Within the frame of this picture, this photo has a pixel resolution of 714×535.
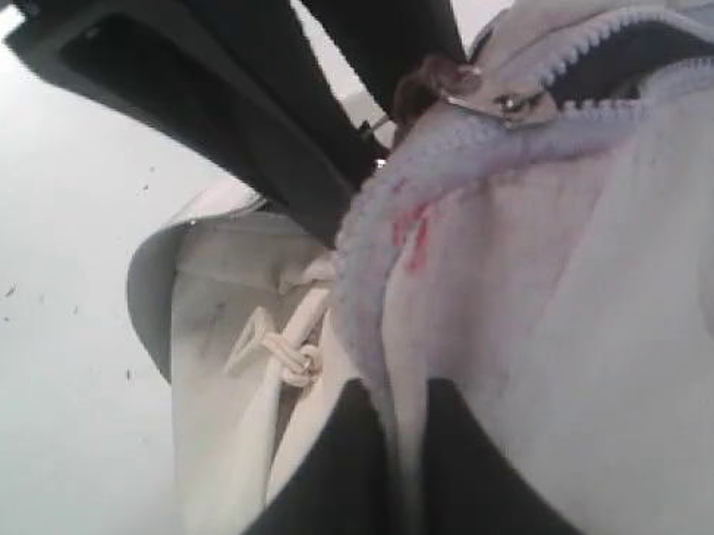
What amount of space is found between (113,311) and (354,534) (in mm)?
286

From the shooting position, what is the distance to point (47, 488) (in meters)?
0.300

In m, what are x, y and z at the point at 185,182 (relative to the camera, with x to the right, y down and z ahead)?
(-0.088, -0.044, 0.374)

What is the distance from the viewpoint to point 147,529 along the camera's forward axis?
29.0cm

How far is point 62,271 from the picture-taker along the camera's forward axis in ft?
1.152

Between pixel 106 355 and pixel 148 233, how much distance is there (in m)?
0.065

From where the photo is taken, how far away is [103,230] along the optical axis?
1.186 feet

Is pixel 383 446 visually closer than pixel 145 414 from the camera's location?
Yes

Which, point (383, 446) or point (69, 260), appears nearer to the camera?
point (383, 446)

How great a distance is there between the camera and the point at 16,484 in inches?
11.88

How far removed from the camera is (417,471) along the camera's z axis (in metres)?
0.096

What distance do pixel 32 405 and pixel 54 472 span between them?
33mm

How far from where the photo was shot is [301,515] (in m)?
0.080

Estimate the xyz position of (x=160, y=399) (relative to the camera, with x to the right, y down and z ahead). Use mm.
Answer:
(-85, 57, 316)

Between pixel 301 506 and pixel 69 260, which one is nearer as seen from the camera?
pixel 301 506

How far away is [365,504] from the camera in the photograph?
8.3 centimetres

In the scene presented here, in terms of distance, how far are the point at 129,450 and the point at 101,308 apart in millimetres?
71
